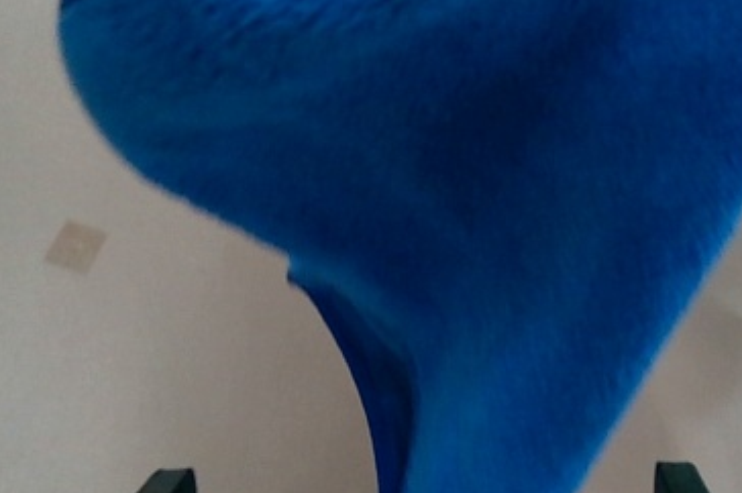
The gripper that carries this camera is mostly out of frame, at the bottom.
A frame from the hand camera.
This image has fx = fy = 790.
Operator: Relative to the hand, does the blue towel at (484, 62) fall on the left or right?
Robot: From what I can see, right.
